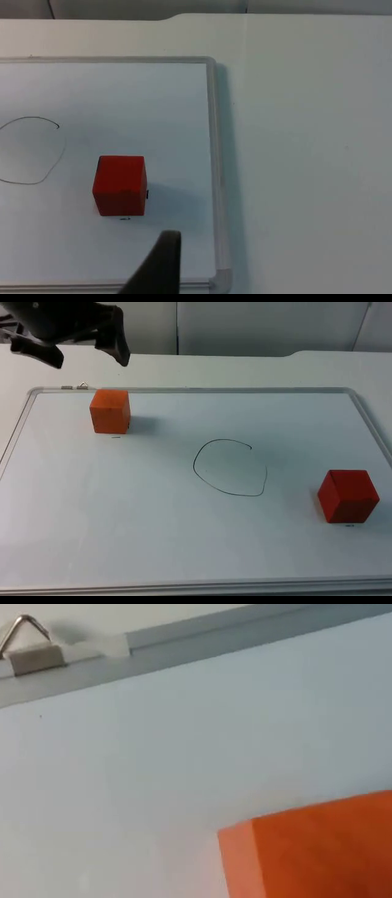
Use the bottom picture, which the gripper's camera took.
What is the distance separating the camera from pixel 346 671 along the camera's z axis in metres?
0.276

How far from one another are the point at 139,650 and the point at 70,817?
7.3 centimetres

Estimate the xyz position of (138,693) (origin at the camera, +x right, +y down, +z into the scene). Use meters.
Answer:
(-0.023, -0.023, 0.258)

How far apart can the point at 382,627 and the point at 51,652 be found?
14.4 centimetres

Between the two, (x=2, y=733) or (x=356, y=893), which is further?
(x=2, y=733)

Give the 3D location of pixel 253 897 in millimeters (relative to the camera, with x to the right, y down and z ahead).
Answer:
(19, 48, 205)

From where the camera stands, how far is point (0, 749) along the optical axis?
0.801 ft

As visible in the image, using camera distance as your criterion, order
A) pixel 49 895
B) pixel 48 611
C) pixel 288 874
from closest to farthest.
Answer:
pixel 288 874, pixel 49 895, pixel 48 611

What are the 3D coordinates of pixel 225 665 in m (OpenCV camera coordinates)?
(0.012, -0.036, 0.268)

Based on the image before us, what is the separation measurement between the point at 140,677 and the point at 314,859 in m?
0.109

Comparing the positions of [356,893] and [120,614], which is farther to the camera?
[120,614]

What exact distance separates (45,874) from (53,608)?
0.353 feet

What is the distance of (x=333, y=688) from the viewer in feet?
0.897

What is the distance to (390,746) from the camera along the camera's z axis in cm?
27.1

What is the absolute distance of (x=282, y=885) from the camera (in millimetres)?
192

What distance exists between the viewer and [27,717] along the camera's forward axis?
9.78 inches

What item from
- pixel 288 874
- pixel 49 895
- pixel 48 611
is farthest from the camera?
pixel 48 611

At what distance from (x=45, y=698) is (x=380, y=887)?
143 millimetres

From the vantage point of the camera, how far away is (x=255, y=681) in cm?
26.8

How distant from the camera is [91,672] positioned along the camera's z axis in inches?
10.11

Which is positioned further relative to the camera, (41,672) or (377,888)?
(41,672)

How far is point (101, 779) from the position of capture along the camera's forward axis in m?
0.248

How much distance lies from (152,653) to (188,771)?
0.168 feet
